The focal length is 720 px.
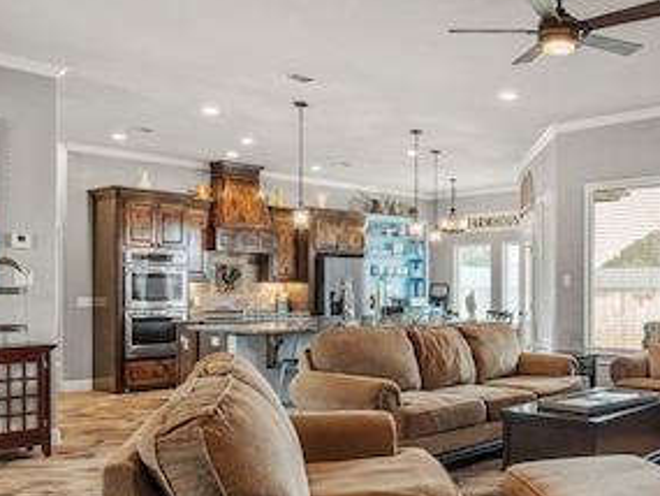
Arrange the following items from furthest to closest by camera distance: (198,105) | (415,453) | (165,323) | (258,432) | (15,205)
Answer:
(165,323) → (198,105) → (15,205) → (415,453) → (258,432)

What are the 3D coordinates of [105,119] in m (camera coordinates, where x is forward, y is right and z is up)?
(8.00, -2.14, 1.26)

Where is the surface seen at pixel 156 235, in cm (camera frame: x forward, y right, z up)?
(909, -192, 12)

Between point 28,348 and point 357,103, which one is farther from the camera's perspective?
point 357,103

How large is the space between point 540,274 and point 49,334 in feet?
16.4

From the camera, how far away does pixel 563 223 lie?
7.32 meters

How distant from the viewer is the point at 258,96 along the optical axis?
6.81 meters

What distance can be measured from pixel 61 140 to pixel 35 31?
375cm

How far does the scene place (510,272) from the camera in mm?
11832

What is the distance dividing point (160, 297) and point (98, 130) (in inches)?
76.7

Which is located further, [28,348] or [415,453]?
[28,348]

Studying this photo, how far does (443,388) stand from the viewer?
5114 millimetres

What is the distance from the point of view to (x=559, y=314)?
7315mm

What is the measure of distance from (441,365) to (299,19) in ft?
8.24

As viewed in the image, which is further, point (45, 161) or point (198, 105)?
point (198, 105)

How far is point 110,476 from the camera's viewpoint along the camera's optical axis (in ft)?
5.42

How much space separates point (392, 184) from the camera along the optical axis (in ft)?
38.8

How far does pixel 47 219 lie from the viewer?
5.94 meters

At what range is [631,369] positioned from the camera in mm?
5387

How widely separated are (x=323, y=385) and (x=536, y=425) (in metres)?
1.43

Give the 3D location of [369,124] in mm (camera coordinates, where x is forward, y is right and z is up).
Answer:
(7663, 450, 1277)

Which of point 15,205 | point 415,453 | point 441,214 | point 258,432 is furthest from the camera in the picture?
point 441,214

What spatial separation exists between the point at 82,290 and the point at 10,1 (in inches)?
191
